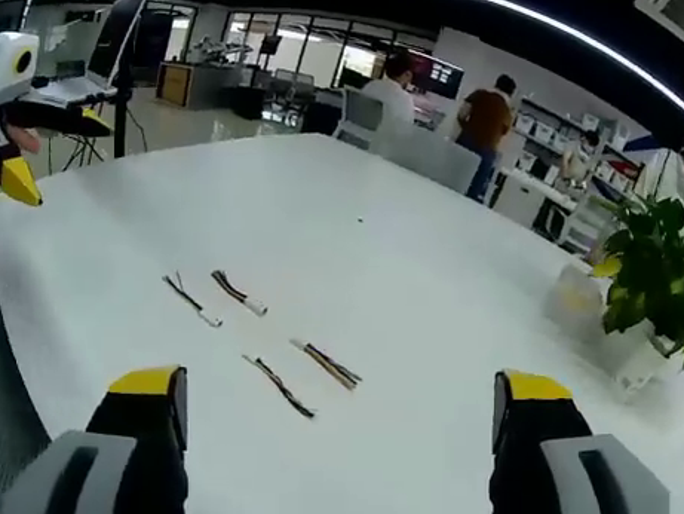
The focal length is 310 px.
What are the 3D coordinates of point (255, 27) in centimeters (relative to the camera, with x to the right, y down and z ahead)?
(-174.3, -463.7, 493.0)

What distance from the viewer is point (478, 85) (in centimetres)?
438.7

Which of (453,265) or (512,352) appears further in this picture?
(453,265)

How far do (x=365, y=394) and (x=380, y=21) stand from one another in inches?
246.30

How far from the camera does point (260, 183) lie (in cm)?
62.3

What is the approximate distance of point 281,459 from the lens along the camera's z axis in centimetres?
20.6

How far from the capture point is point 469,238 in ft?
2.33

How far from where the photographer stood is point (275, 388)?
0.857ft

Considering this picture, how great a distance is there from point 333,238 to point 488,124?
213.0 cm

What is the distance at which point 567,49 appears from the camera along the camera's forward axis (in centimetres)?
312.2

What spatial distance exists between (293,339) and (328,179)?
1.738ft

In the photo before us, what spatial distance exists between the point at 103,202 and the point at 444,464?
58.0 centimetres

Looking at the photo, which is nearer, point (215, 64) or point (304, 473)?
point (304, 473)

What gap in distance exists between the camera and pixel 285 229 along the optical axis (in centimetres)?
49.6

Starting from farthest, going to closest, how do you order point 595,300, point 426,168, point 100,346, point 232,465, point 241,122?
point 241,122
point 426,168
point 595,300
point 100,346
point 232,465

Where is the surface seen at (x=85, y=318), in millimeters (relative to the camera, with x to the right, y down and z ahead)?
(-258, 68, 233)

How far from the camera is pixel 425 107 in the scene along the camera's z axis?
11.195 feet

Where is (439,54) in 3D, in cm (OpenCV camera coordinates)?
(174.6, -350.3, 443.9)

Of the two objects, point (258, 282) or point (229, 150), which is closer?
point (258, 282)

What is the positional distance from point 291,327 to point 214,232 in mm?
200

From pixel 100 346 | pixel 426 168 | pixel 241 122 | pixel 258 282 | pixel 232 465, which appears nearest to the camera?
pixel 232 465

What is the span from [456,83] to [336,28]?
3535 millimetres

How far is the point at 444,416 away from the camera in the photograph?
27.8cm
